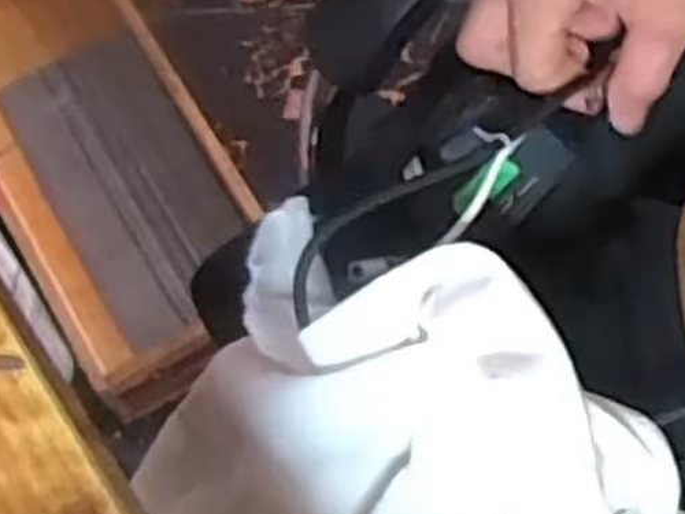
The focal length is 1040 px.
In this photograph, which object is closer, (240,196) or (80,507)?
(80,507)

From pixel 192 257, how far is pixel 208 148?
0.112 meters

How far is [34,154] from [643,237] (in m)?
0.679

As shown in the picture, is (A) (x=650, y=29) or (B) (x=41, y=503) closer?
(B) (x=41, y=503)

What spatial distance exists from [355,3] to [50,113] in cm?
58.3

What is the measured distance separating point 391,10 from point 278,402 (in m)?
0.191

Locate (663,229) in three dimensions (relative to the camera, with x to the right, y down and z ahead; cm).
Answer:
(14.5, -1.2, 46.7)

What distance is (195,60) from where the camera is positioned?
45.26 inches

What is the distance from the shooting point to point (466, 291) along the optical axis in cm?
37.5

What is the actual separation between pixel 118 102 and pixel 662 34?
0.682 meters

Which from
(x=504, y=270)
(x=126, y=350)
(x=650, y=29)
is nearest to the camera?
(x=504, y=270)

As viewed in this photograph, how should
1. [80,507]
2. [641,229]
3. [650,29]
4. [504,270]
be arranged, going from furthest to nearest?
[641,229]
[650,29]
[504,270]
[80,507]

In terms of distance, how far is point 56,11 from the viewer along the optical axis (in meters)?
1.041

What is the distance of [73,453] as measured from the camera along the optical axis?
269 mm

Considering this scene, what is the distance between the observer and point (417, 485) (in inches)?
15.88

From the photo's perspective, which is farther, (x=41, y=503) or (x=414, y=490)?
(x=414, y=490)

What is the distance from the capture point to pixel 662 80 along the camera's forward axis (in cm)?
43.1

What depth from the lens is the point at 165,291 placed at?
0.926 meters

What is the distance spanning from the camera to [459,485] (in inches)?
15.80

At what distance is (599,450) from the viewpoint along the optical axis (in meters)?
0.396

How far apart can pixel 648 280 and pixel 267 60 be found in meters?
0.758

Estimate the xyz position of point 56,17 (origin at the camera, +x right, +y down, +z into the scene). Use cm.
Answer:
(-28.2, -23.7, 104.2)

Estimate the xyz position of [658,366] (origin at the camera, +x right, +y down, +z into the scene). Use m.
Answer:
(0.132, 0.046, 0.432)
